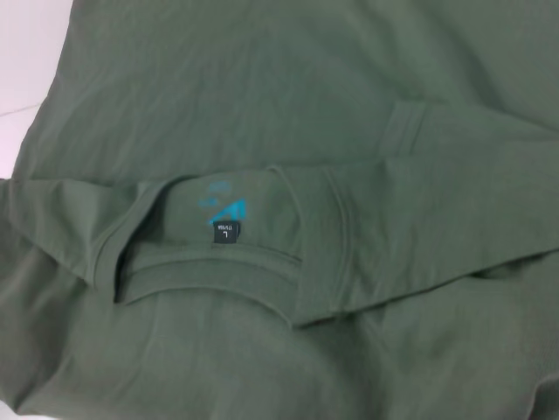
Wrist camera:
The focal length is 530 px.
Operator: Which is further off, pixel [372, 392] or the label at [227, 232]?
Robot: label at [227, 232]
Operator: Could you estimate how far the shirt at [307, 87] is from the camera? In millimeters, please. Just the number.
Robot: 346
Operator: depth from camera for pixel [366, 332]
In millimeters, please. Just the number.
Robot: 247
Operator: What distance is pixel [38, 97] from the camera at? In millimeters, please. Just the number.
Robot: 566
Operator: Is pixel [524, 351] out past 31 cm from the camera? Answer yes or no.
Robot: no
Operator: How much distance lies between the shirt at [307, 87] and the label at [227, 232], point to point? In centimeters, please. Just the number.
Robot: 10.9
